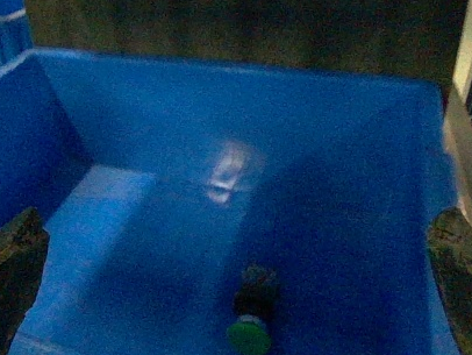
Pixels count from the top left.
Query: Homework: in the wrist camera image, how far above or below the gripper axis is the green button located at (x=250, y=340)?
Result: 28.3 cm down
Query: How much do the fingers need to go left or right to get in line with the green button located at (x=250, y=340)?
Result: 3.5 cm right
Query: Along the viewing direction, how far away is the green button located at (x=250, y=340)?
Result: About 38.5 cm
